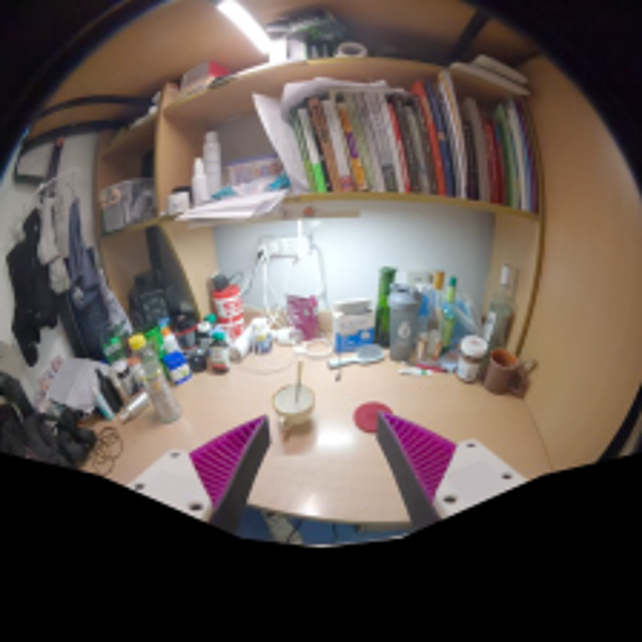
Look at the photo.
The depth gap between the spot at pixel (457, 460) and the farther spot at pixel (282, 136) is 16 inches.
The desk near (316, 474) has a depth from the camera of 16 inches.
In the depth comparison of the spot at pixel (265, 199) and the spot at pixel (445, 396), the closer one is the spot at pixel (265, 199).
